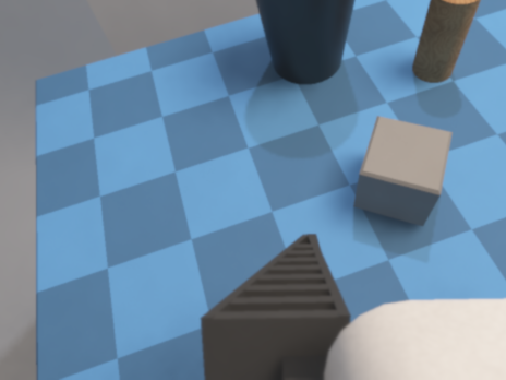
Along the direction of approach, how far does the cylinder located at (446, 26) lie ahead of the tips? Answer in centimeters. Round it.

about 11 centimeters

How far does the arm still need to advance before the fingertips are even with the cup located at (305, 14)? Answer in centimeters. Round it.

about 10 centimeters

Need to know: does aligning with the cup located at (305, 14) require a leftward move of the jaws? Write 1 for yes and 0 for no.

1

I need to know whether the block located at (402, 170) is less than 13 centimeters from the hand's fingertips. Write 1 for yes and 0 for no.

1

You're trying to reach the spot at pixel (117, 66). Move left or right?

left

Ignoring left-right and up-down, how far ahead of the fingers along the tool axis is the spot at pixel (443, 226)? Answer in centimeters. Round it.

about 7 centimeters

